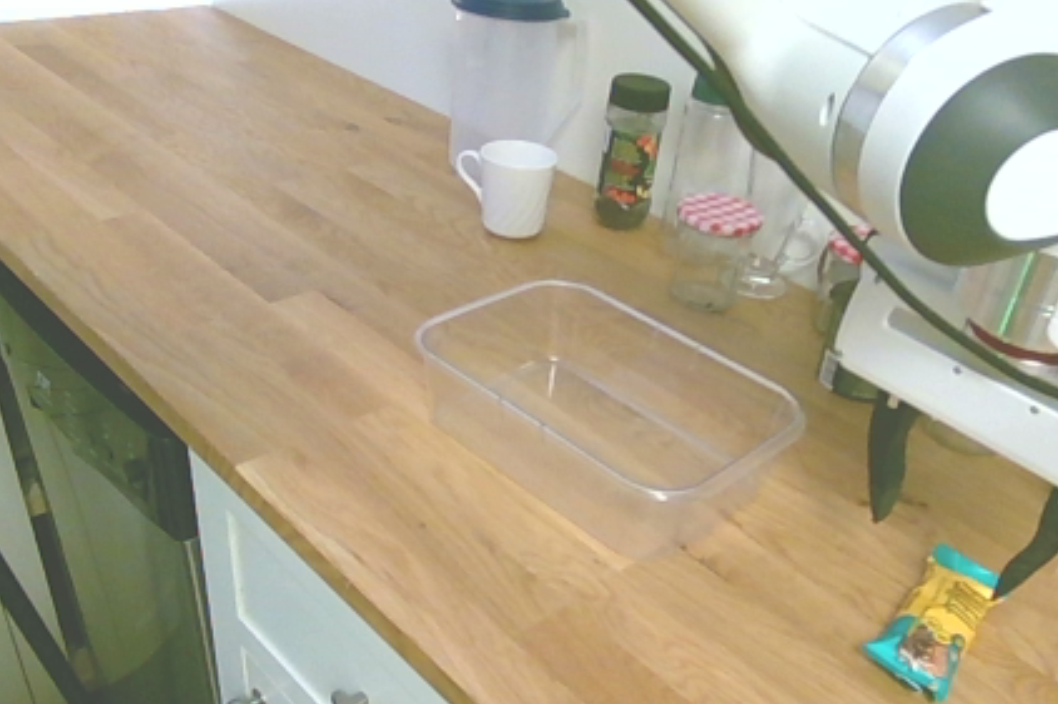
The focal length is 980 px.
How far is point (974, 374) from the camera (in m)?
0.514
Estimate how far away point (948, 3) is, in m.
0.385
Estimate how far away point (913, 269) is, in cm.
52.2
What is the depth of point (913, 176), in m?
0.367
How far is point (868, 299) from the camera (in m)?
0.549
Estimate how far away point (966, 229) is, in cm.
37.3
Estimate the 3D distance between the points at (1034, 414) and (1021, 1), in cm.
20.8
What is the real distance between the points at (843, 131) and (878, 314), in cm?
17.4
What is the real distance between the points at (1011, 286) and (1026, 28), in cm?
12.9
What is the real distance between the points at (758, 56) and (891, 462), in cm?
26.4
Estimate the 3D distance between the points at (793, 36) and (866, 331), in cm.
19.0
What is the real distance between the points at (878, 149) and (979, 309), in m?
0.133
